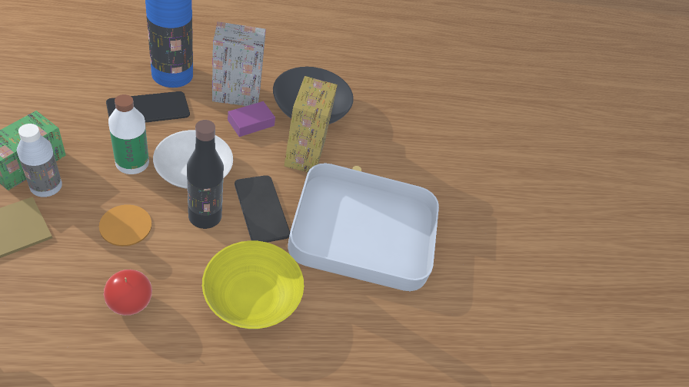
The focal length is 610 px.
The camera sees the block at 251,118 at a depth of 1.251 m.
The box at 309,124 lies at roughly 1.120 m from the camera.
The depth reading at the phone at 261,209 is 1.135 m.
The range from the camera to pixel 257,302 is 1.018 m.
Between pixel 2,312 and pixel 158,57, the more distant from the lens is pixel 158,57.
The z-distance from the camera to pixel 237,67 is 1.229 m.
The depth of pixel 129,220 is 1.073 m.
